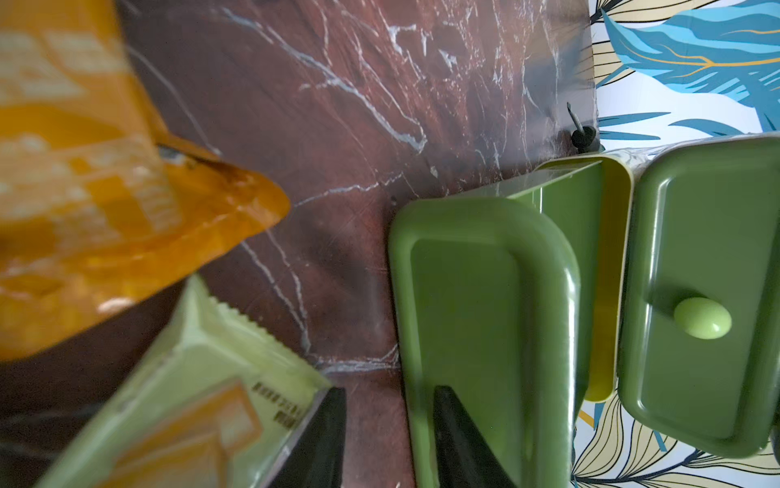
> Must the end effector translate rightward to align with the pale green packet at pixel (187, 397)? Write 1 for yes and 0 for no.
0
